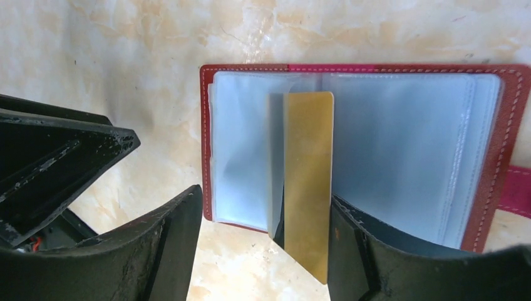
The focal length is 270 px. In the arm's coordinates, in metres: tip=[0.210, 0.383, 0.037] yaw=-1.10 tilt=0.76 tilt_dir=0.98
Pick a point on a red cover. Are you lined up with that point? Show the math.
Red cover: at (513, 73)
Going straight down, the gripper lands at: (266, 184)
Gap right in the picture ≈ 0.107 m
Gap up in the picture ≈ 0.061 m
Picture right, in the arm's axes = (cos(yaw), sin(yaw)) = (cos(-1.10), sin(-1.10)) = (0.454, -0.891)
Picture up, in the arm's axes = (-sin(yaw), cos(yaw)) = (0.891, 0.454)
Move = gap right × picture right + gap up × picture up = 0.107 × (0.454, -0.891) + 0.061 × (0.891, 0.454) = (0.103, -0.068) m
Goal = tip + move = (0.210, 0.383) + (0.103, -0.068) = (0.313, 0.315) m
Distance to move = √(0.103² + (-0.068)²) = 0.123 m
Lined up (within 0.02 m)? 0.123 ≥ 0.02, so no
